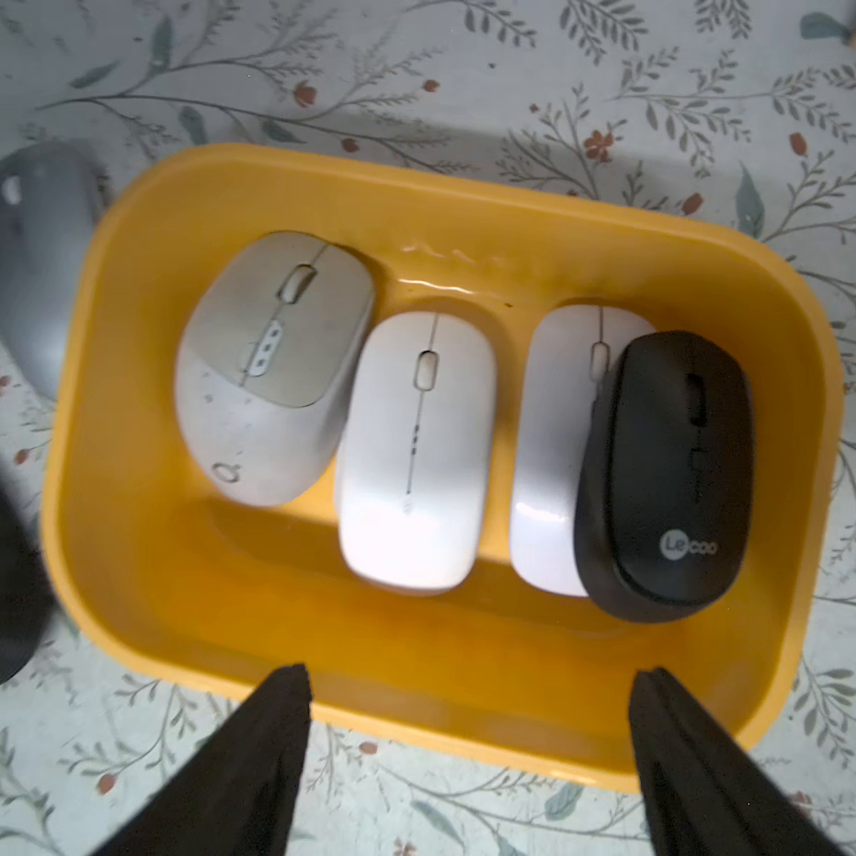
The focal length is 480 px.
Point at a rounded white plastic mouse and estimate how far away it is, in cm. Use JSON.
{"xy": [580, 340], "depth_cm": 19.4}
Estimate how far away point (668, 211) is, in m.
0.216
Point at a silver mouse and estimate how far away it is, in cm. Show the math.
Location: (38, 200)
Endpoints: (3, 343), (52, 141)
Size in the image = √((52 − 3)² + (343 − 141)²) = 208 px
Actual size ≈ 8.9 cm
Distance = focal length × actual size / size in the image = 480 × 8.9 / 208 = 20.5 cm
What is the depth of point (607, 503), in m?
0.162
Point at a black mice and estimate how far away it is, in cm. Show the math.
Location: (665, 486)
Endpoints: (583, 466), (752, 487)
Size in the image = √((752 − 583)² + (487 − 466)²) = 170 px
Actual size ≈ 5.9 cm
Distance = focal length × actual size / size in the image = 480 × 5.9 / 170 = 16.7 cm
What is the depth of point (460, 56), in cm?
22.3
